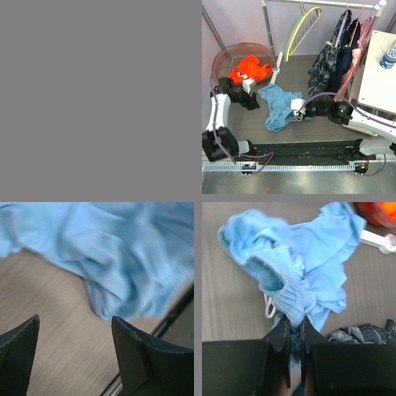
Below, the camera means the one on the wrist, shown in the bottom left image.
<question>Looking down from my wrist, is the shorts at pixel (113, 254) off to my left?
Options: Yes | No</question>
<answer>No</answer>
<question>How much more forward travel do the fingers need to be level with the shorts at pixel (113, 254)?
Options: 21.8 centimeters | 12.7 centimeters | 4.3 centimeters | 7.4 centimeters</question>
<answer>12.7 centimeters</answer>
